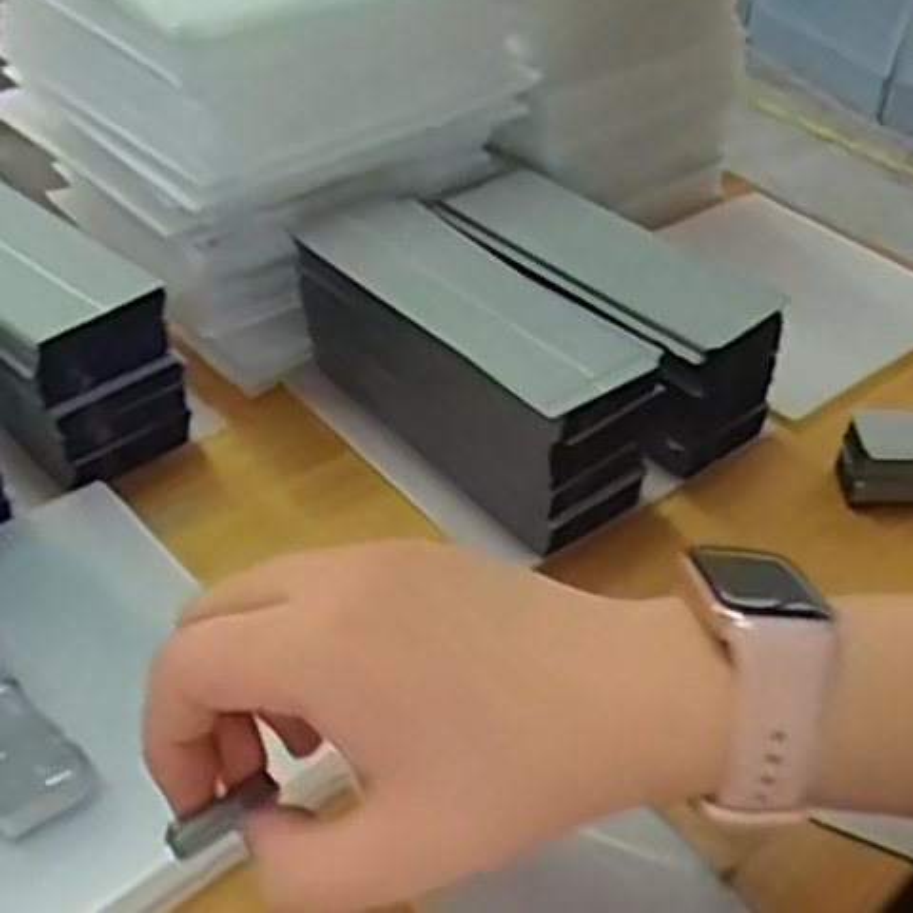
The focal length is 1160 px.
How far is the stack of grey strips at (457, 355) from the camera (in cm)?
48.4
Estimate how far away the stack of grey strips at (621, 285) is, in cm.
52.2
